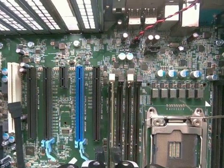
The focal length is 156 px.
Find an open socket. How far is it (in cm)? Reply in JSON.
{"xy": [174, 146], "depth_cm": 18.8}
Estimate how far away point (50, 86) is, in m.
0.192
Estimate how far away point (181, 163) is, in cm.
18.7
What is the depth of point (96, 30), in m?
0.186
